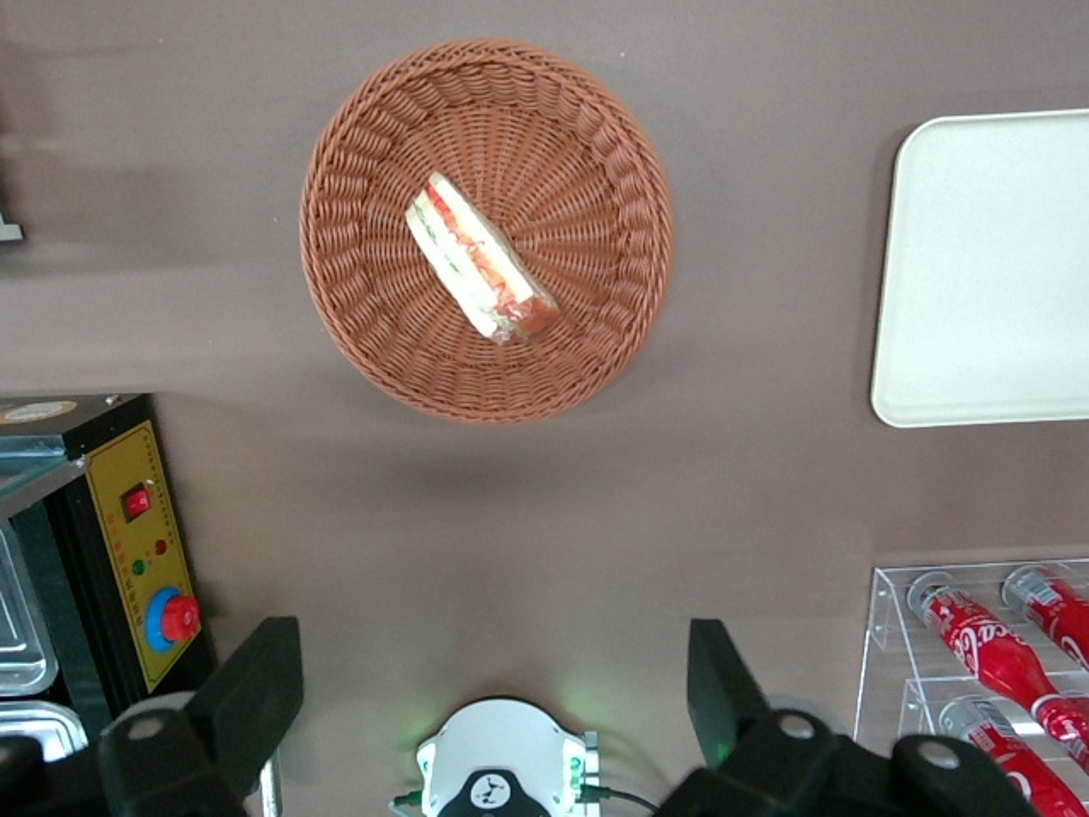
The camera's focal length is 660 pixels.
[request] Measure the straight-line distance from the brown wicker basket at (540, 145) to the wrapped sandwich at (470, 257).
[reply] 0.125 m
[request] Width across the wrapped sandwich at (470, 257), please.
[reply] 0.057 m
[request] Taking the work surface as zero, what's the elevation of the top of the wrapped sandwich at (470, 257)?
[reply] 0.123 m
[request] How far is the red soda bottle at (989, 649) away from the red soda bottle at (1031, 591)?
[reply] 0.121 m
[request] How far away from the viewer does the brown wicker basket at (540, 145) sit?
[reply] 0.535 m
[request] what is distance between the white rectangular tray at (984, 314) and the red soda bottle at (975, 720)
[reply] 0.375 m
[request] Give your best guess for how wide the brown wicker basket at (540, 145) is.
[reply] 0.289 m
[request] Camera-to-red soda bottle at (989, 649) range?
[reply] 0.575 m
